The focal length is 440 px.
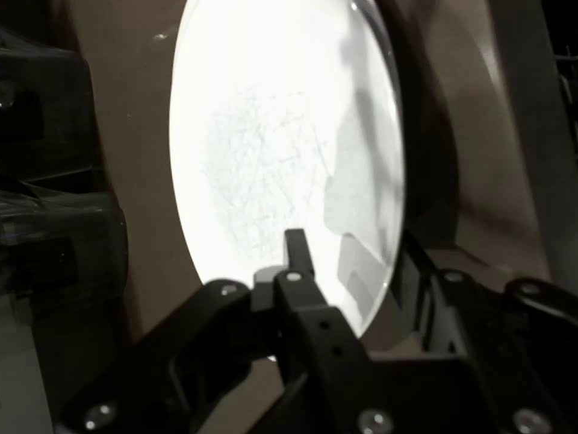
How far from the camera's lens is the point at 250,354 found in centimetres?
12.0

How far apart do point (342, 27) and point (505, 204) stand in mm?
92

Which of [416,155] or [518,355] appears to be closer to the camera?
[518,355]

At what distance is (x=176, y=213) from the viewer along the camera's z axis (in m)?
0.389

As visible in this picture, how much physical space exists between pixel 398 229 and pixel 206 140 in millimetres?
165

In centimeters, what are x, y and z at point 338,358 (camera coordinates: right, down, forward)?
(1.0, 2.8, 8.8)

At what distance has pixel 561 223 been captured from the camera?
0.157 metres

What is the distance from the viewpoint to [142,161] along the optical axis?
1.420ft

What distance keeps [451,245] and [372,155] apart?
46 mm

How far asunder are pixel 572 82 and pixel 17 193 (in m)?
0.502

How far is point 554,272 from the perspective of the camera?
0.491ft

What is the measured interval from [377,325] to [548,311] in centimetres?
10.6

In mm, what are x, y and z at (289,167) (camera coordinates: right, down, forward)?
(0, -26, 230)

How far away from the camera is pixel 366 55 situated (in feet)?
0.561

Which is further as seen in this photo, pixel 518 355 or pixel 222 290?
pixel 222 290

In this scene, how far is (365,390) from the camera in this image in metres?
0.076

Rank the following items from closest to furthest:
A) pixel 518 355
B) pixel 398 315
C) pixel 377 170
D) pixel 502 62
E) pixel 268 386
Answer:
pixel 518 355
pixel 502 62
pixel 377 170
pixel 398 315
pixel 268 386

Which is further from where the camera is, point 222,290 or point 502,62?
point 502,62

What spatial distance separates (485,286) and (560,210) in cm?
3.6

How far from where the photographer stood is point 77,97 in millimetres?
524

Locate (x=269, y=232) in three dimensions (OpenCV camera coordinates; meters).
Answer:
(-0.011, 0.009, 0.251)

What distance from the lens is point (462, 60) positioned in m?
0.157

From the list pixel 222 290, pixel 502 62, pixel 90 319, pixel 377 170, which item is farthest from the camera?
pixel 90 319
